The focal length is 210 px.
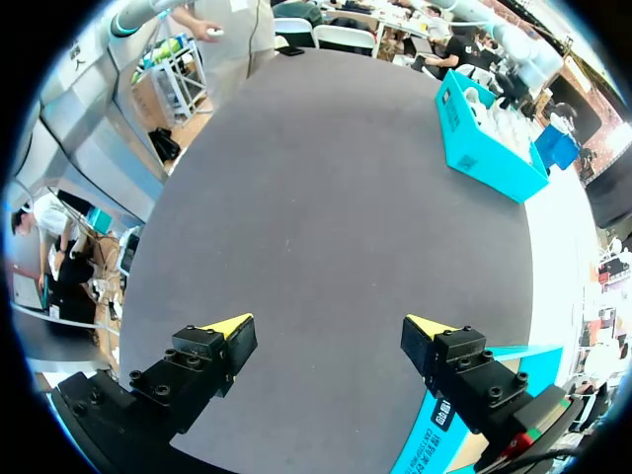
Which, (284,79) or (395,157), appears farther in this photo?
(284,79)

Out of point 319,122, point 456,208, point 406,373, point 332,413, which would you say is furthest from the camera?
point 319,122

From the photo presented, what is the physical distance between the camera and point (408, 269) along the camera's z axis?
0.344m

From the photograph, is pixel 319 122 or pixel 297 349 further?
pixel 319 122

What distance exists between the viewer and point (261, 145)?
407mm

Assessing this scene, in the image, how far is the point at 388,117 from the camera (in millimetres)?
468

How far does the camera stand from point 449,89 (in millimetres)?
415

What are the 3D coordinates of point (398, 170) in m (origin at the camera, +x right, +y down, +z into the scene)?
(0.147, -0.155, 0.409)

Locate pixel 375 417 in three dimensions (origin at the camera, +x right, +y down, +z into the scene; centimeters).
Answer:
(7.9, 30.1, 25.8)

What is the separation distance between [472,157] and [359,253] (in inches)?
13.97

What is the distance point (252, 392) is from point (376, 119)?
2.121 ft

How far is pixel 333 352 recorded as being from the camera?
29.5 centimetres

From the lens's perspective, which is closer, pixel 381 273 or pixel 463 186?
pixel 381 273

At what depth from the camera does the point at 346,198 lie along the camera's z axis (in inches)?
14.84

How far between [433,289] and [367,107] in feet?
1.587

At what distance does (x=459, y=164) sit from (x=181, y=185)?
0.652 meters

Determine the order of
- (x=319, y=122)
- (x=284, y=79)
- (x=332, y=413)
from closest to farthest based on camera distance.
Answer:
(x=332, y=413) < (x=319, y=122) < (x=284, y=79)

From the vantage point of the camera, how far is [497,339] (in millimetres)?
308

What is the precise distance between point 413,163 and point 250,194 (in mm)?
354

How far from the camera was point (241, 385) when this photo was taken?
0.262 m

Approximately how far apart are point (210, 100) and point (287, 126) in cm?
71.1

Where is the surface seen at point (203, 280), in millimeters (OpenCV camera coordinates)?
(-220, 66, 311)

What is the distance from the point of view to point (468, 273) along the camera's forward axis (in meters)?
0.350
